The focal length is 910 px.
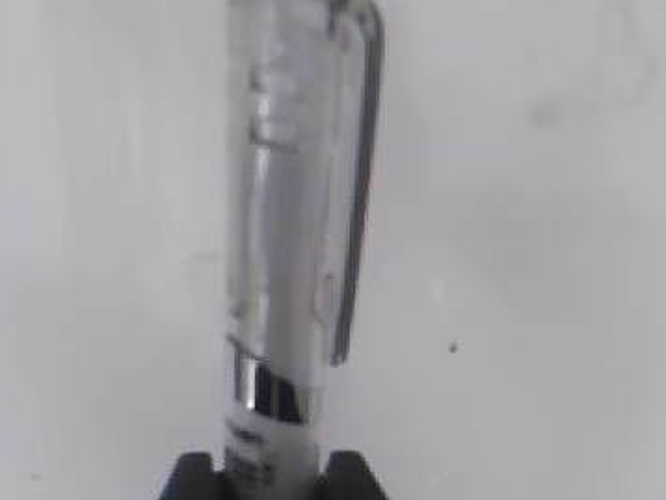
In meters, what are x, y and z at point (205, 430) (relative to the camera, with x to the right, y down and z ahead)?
(-0.025, 0.035, 0.174)

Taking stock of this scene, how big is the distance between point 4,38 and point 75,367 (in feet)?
0.20

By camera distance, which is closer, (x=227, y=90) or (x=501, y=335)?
(x=227, y=90)

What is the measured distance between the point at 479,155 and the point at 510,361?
40mm

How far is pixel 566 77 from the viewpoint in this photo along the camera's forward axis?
0.512 feet

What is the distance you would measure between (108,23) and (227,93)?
23 millimetres

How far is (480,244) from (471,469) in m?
0.05

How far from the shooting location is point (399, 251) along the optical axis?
0.17 metres

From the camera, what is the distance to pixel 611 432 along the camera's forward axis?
17.8cm

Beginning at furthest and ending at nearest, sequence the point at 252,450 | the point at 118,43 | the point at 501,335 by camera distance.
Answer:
the point at 501,335 → the point at 118,43 → the point at 252,450

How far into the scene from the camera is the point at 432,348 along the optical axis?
17.2 cm

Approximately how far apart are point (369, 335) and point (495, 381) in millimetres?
26

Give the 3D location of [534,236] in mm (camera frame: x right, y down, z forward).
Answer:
(36, -2, 165)

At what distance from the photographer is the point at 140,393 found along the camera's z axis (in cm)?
17.2

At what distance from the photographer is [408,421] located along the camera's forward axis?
17.6 cm

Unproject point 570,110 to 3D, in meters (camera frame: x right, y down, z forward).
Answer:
(0.040, -0.023, 0.158)

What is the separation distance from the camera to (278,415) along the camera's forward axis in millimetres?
105

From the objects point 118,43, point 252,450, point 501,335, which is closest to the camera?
point 252,450

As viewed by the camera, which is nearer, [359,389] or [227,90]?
[227,90]

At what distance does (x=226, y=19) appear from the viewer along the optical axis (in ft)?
0.49

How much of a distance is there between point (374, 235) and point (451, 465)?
0.164 feet

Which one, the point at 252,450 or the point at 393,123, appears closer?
the point at 252,450

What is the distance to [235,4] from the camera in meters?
0.15
